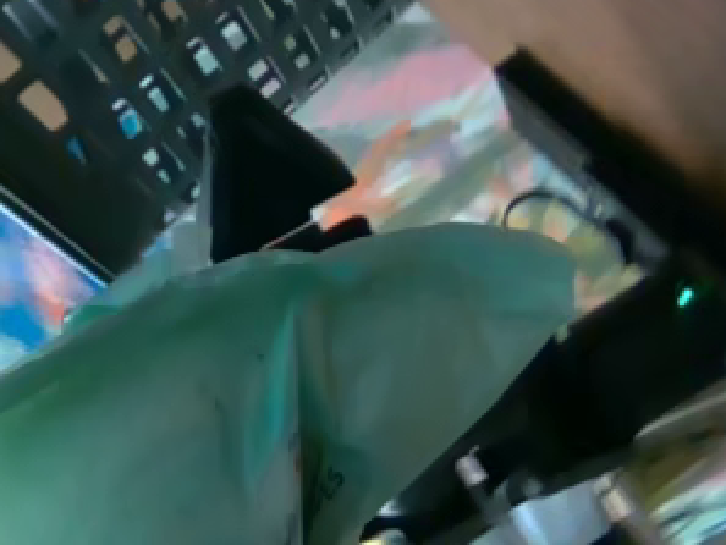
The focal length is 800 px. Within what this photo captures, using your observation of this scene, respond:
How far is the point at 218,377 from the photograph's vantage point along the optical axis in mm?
72

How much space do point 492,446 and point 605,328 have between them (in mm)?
86

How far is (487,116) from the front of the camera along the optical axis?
116.2cm

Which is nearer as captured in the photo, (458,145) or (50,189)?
(50,189)

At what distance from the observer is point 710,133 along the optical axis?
383mm

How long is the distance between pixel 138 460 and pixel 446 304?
0.129ft

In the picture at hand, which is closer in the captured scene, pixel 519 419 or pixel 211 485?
pixel 211 485

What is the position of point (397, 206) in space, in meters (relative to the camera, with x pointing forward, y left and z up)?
(1.223, -0.044, 0.097)

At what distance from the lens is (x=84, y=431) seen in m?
0.065

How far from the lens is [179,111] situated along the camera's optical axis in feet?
1.289

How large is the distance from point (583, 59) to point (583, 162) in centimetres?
5.9

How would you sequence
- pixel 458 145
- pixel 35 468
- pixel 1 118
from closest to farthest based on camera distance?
pixel 35 468
pixel 1 118
pixel 458 145

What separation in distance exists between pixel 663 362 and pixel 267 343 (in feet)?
1.199

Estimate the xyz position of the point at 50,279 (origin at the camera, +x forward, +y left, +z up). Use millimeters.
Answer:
(955, 396, -8)

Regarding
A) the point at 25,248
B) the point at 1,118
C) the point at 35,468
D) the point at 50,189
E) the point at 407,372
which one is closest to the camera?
the point at 35,468

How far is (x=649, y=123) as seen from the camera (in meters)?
0.432

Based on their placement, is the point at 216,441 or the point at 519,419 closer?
the point at 216,441

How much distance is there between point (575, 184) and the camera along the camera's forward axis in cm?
50.8

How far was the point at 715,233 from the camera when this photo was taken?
43.7cm

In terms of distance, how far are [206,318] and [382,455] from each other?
0.024m

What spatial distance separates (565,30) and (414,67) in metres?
0.613

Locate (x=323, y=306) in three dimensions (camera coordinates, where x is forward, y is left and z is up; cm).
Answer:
(8.3, 0.4, -0.4)

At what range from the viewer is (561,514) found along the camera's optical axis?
16.23 inches
